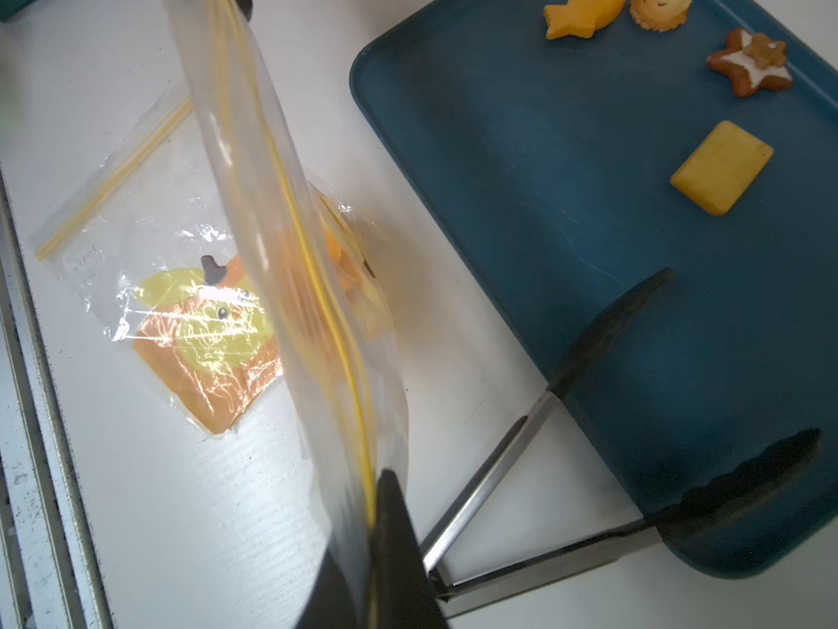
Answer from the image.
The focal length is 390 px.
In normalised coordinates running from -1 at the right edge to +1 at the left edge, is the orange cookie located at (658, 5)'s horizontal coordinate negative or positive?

Negative.

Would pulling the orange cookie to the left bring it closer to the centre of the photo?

Yes.

